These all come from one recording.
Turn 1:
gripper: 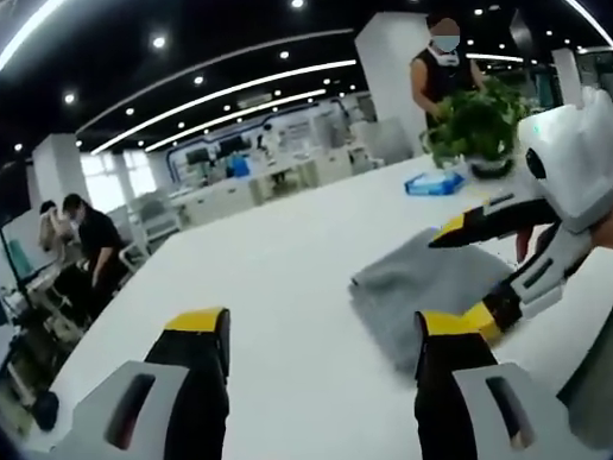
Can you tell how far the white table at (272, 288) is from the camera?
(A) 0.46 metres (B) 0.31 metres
A
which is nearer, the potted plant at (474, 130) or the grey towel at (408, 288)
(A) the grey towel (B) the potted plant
A
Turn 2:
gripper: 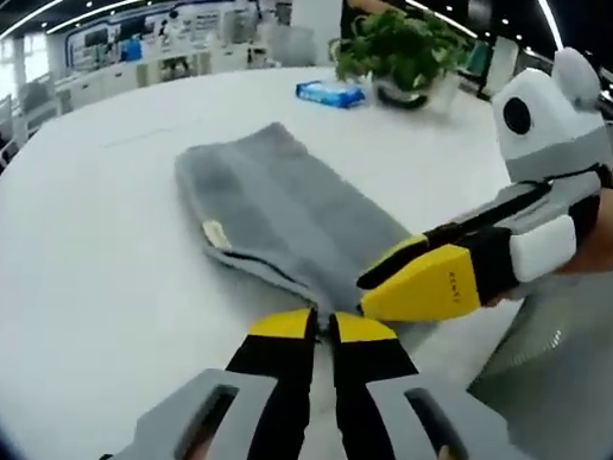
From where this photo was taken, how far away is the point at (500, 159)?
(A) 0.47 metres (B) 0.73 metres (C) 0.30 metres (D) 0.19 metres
A
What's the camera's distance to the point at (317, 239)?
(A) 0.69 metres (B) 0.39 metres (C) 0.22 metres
C
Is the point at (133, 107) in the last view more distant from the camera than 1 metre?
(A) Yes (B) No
B
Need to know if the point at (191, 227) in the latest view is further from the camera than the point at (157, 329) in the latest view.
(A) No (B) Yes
B
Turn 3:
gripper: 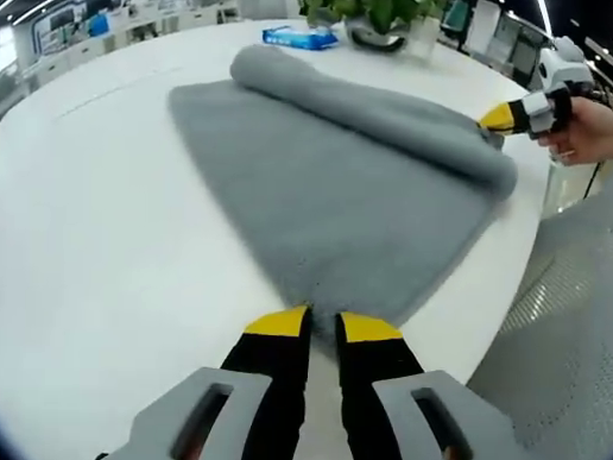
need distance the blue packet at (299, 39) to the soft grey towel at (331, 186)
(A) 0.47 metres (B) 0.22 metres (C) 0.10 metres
A
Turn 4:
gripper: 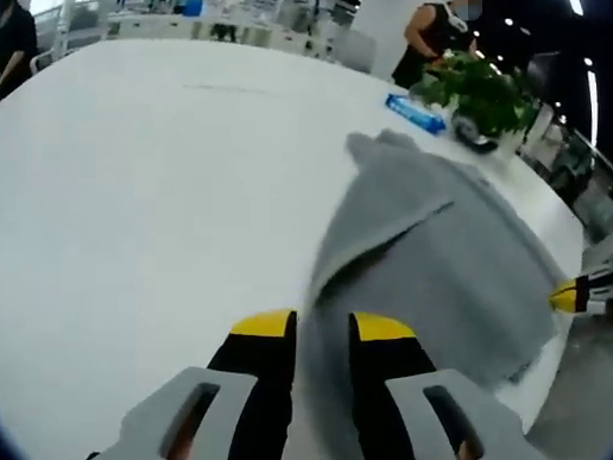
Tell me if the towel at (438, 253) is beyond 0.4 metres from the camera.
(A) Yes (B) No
B
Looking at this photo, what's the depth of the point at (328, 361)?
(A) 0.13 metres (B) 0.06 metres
A
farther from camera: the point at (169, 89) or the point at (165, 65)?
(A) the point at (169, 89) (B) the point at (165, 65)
B
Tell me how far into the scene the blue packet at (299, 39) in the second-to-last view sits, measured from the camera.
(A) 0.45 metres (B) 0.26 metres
A
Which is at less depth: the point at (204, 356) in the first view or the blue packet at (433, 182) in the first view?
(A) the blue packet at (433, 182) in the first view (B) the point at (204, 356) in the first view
B
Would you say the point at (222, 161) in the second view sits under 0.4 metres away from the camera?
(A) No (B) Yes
B
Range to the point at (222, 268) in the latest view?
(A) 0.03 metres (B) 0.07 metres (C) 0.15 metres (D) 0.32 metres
C
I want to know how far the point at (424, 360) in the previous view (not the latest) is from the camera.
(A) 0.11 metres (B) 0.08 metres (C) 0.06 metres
A
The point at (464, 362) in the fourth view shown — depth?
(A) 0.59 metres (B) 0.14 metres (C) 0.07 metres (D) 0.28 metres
B
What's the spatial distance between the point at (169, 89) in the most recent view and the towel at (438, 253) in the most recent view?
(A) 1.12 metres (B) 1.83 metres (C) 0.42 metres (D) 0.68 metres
C
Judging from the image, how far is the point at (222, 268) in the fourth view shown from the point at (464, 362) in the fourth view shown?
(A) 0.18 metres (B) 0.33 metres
A
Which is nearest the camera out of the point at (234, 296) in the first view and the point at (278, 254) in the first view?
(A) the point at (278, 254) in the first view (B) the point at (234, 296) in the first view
B
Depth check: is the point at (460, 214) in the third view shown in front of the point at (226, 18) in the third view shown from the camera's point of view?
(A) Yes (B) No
A
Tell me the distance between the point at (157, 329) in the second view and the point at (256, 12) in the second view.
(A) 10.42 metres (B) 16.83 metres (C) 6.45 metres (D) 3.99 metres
C
